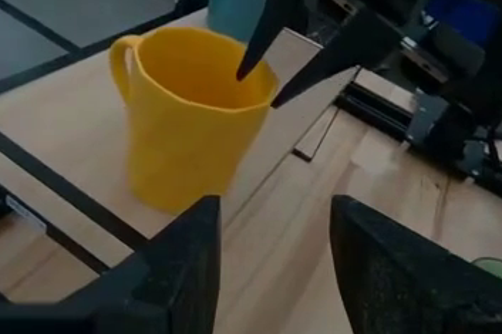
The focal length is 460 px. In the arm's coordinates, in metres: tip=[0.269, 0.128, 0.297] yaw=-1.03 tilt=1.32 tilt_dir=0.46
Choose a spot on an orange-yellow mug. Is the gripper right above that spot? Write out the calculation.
Orange-yellow mug: at (196, 108)
Going straight down, the gripper lands: below the picture
Gap right in the picture ~ -0.017 m
Gap up in the picture ~ 0.131 m
Picture right, in the arm's axes = (cos(yaw), sin(yaw)) = (cos(-1.03), sin(-1.03)) = (0.515, -0.857)
Picture up, in the arm's axes = (-sin(yaw), cos(yaw)) = (0.857, 0.515)
Move = gap right * picture right + gap up * picture up = -0.017 * (0.515, -0.857) + 0.131 * (0.857, 0.515) = (0.104, 0.082) m
Target = tip + move = (0.269, 0.128) + (0.104, 0.082) = (0.373, 0.210) m
Distance to move = sqrt(0.104**2 + 0.082**2) = 0.132 m
Lined up (within 0.02 m)? 0.132 >= 0.02, so no
